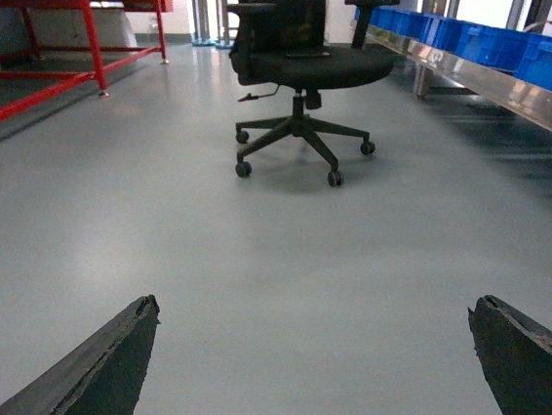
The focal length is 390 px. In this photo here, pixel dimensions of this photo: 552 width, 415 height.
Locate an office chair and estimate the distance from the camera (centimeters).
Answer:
(299, 64), 130.1 centimeters

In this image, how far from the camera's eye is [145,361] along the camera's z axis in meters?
0.09

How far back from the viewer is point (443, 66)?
194.3 centimetres

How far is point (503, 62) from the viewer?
1.61m

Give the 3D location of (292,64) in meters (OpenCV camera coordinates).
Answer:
(0.053, -0.470, 1.295)

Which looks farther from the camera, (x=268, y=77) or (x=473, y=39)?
(x=473, y=39)

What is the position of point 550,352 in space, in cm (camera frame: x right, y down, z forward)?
(5.5, 2.9, 7.6)

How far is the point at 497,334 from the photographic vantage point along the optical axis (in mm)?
89

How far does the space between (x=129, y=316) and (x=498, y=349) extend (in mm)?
85

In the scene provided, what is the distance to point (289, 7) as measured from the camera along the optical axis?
1614mm

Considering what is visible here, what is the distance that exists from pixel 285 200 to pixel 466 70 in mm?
1056

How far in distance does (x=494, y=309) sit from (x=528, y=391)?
1.9cm

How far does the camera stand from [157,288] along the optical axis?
38.32 inches

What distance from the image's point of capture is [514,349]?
3.28 inches

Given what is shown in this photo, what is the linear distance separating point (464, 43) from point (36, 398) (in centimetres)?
211.3

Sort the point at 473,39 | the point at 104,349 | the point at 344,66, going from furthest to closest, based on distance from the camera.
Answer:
the point at 473,39 → the point at 344,66 → the point at 104,349

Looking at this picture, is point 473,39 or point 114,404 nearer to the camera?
point 114,404

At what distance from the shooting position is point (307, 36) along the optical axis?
1711 mm
